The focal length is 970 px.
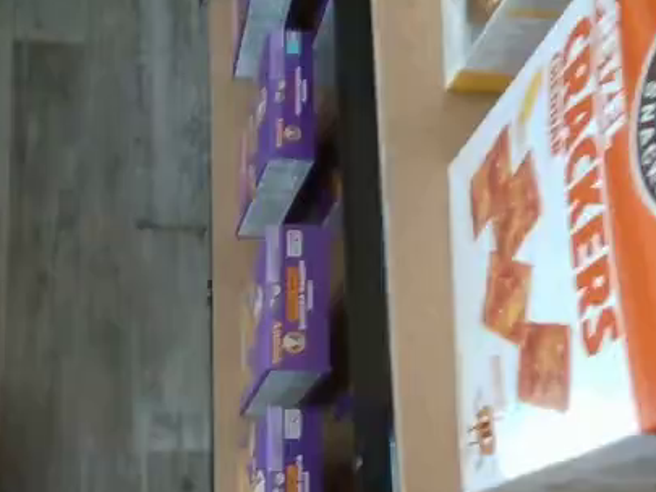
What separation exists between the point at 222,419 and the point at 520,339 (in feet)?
2.40

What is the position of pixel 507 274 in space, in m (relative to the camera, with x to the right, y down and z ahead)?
(0.062, 0.010, 0.336)

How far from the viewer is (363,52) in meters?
0.47

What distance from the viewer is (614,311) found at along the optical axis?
0.864 feet

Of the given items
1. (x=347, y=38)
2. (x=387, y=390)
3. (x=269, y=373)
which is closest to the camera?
(x=387, y=390)

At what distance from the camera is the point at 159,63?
48.80 inches

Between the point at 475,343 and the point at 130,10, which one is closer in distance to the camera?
the point at 475,343

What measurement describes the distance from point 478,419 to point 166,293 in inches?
31.89

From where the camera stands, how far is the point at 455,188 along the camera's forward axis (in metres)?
0.40

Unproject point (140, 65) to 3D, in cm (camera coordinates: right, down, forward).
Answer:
(-23.5, -22.4, 123.3)

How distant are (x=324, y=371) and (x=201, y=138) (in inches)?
18.34

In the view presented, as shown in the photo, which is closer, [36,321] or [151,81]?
[36,321]

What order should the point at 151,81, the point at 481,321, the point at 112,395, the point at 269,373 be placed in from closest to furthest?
the point at 481,321 → the point at 269,373 → the point at 112,395 → the point at 151,81

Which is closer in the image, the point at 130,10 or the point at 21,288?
the point at 21,288

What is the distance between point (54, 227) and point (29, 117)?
0.477 ft

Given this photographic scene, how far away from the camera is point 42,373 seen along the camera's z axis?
3.486ft

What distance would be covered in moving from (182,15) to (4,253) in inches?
15.36

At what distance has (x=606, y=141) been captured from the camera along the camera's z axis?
275 mm

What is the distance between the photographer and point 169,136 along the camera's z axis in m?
1.20

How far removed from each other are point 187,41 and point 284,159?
0.41 metres

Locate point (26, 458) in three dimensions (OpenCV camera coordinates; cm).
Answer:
(-32.1, 22.7, 102.5)

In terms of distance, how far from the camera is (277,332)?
0.85 m

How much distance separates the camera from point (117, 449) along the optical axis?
3.441 ft
